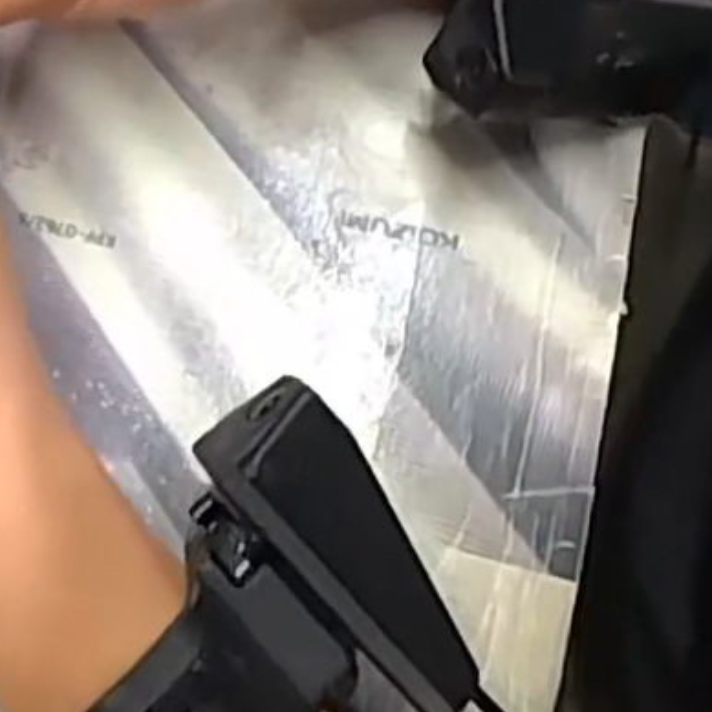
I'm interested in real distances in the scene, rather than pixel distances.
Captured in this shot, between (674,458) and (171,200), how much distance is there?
0.229 meters

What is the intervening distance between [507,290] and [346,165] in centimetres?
5.2

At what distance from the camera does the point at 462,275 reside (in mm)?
299

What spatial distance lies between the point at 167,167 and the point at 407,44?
0.075m

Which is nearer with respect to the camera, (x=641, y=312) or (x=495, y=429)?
(x=495, y=429)

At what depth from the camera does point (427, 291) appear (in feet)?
0.976

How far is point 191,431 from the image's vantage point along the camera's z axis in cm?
28.2

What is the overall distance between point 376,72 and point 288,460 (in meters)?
0.131

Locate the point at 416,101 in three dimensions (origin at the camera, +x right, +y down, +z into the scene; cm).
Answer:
(1.6, -6.9, 31.1)

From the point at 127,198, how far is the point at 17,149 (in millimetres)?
33

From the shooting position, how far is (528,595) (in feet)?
0.932

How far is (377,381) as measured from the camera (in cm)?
29.0

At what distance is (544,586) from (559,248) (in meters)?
0.083

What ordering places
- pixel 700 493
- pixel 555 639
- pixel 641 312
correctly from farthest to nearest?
pixel 641 312 > pixel 700 493 > pixel 555 639

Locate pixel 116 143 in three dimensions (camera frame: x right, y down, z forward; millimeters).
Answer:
(-64, -57, 300)

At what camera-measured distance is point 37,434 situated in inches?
7.69

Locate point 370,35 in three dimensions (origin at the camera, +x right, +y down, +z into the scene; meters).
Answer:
(0.004, -0.089, 0.313)

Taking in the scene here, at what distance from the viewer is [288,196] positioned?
0.988 ft

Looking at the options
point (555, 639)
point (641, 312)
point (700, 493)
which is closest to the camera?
point (555, 639)

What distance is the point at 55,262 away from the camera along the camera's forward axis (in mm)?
290

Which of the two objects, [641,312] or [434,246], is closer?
[434,246]

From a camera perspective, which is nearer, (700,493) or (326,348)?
(326,348)

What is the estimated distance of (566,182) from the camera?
1.015ft
